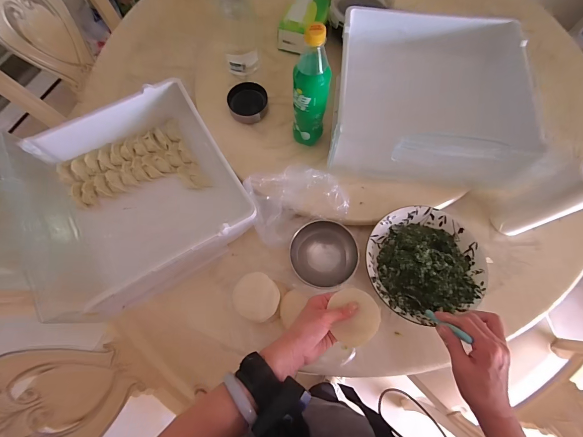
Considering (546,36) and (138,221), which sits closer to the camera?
(138,221)

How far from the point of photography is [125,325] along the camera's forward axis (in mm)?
752

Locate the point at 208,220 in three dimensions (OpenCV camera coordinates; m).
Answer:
(-0.181, 0.004, 0.630)

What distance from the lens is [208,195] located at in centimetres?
63.2

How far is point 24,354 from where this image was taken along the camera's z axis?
536 mm

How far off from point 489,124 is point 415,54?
217mm

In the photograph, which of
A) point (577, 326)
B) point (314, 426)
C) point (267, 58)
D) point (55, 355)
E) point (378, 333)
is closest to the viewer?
point (314, 426)

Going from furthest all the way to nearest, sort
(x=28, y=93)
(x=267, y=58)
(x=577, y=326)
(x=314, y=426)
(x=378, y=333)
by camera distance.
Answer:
(x=577, y=326) → (x=28, y=93) → (x=267, y=58) → (x=378, y=333) → (x=314, y=426)

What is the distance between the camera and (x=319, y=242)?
541 millimetres

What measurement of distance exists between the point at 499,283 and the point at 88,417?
79.8 cm

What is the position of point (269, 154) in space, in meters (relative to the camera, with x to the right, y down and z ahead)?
(-0.047, -0.137, 0.619)

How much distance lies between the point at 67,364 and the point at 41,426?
129 millimetres

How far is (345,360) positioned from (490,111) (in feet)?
1.806

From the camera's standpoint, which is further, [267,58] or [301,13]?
[267,58]

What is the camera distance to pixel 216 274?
55.0 centimetres

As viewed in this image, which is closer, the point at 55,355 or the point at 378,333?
the point at 378,333

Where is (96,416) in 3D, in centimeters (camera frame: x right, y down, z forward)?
(-35.6, 36.0, 52.6)

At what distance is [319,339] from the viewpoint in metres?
0.397

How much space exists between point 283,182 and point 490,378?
0.405 m

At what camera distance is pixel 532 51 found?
0.727m

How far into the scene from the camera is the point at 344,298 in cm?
43.1

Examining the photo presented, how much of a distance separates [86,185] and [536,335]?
1.181 m

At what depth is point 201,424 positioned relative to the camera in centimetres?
30.9
